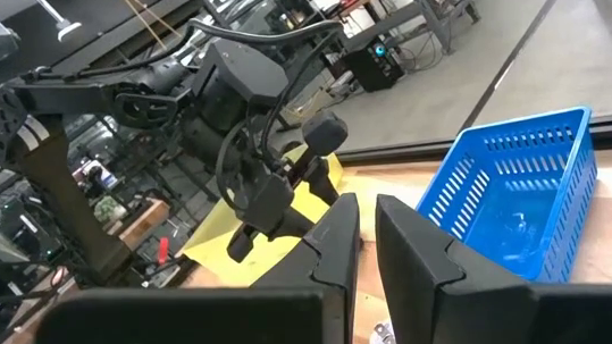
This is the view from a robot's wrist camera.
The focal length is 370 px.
(1) Looking at this frame, how far are the fingertips from the basket seen at (506, 196), in metres?
Solution: 0.264m away.
